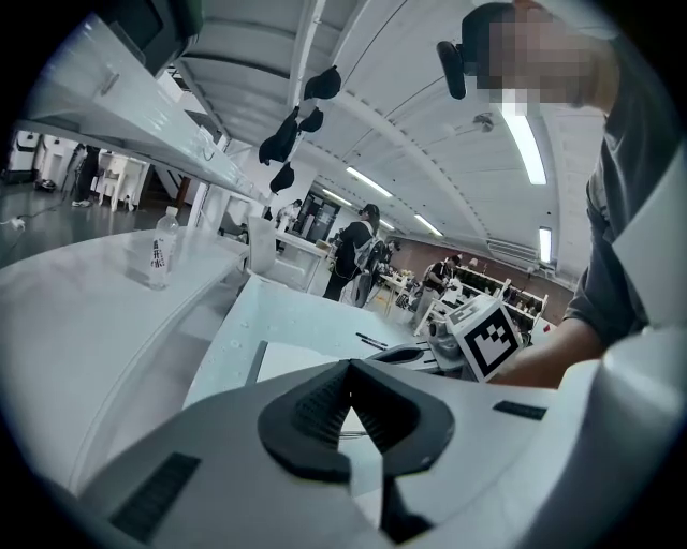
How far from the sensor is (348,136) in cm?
247.0

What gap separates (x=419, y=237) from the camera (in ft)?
14.495

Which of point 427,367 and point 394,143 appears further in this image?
point 394,143

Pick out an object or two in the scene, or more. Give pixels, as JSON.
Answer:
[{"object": "water bottle", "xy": [161, 248]}]

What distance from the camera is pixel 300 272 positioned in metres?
1.443

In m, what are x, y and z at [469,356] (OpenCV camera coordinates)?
(0.115, 0.074, 0.119)

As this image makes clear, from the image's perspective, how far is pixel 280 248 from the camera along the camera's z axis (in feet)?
13.771

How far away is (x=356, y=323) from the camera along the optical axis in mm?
700

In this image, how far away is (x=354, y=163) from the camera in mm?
3357

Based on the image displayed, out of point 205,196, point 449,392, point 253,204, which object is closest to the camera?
point 449,392

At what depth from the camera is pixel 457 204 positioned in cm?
259.4

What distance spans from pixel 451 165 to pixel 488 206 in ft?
3.699

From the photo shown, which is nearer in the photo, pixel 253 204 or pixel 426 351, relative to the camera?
pixel 426 351

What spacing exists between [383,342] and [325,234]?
4.253 meters

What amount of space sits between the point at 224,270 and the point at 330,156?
12.963 feet

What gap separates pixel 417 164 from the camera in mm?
2236

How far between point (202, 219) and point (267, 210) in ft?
2.026

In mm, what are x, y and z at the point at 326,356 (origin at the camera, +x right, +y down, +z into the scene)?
(-50, 220, 420)
